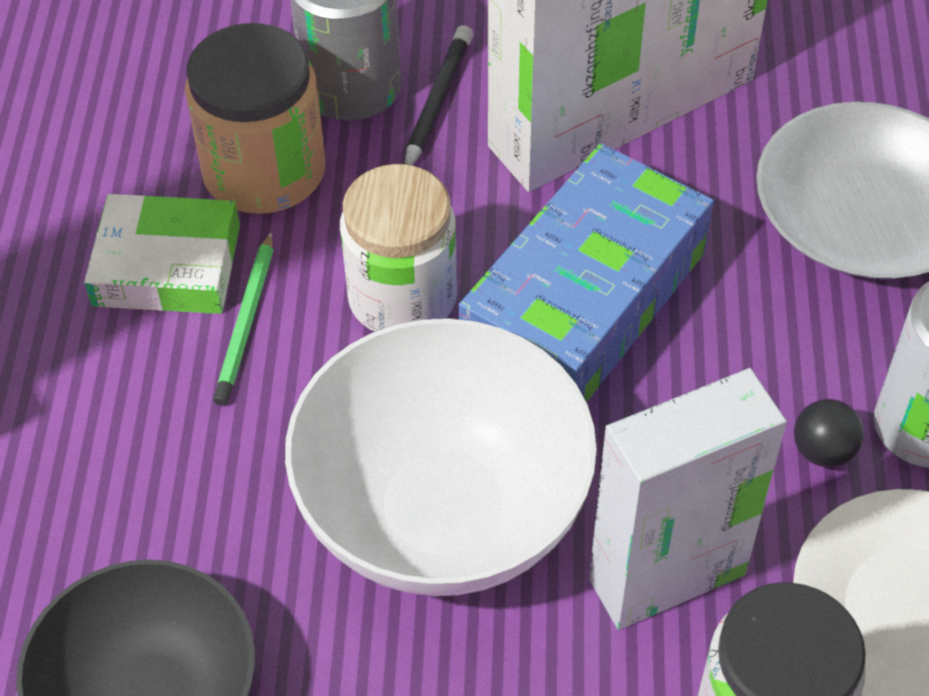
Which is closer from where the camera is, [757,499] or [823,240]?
[757,499]

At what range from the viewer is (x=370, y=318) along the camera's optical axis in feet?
3.655

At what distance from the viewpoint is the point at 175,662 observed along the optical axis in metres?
0.990

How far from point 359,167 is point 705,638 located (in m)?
0.429

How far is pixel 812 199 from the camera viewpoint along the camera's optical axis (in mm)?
1188

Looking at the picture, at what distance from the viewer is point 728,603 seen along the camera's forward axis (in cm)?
101.4

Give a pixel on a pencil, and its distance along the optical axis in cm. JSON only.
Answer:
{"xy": [243, 323], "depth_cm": 112.4}

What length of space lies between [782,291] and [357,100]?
13.03 inches

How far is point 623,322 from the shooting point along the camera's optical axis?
3.540 ft

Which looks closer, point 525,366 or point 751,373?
point 751,373

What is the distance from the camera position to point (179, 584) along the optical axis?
3.247ft

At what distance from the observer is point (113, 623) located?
3.265 ft

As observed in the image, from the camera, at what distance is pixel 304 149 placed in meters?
1.154

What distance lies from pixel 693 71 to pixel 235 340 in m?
0.378

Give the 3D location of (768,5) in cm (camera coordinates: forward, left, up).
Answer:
(130.5, -23.4, 26.4)

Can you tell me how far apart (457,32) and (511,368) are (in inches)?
13.17

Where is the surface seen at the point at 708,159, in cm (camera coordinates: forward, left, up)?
(121.5, -17.5, 13.5)

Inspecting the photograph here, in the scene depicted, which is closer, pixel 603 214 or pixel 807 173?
pixel 603 214
